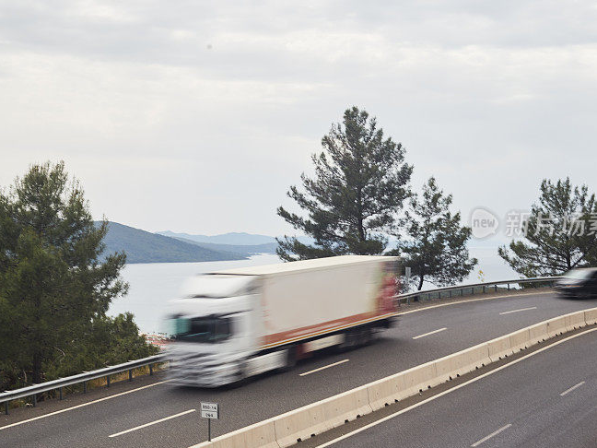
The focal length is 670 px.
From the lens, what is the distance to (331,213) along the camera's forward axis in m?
53.8

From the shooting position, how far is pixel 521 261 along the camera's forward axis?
59106mm

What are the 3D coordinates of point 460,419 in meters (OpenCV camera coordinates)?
(4.20, 5.08, 17.42)

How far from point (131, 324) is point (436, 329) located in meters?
21.8

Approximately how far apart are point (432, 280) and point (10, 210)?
107 ft

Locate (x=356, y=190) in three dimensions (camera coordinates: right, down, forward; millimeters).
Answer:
(4626, -2698, 53976)

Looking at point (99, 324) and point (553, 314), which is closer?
point (553, 314)

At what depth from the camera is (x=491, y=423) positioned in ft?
55.8

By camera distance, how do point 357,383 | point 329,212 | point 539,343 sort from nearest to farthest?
point 357,383
point 539,343
point 329,212

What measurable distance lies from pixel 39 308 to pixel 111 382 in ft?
43.0

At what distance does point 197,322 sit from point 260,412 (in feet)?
12.9

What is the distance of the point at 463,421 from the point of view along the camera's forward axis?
17.2 metres

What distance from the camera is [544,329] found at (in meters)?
28.3

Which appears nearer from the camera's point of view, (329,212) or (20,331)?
(20,331)

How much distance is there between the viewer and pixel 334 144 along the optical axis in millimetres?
56025

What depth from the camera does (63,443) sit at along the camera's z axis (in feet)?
52.0

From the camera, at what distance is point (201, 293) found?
21.0m

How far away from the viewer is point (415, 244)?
5470 centimetres

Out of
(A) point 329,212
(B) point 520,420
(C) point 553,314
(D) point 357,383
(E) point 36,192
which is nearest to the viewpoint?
(B) point 520,420

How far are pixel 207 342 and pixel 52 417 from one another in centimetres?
468

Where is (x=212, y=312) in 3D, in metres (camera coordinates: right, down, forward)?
(-2.59, 2.68, 20.30)

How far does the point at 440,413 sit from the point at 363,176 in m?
36.3

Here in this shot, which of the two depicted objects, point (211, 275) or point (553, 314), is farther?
point (553, 314)
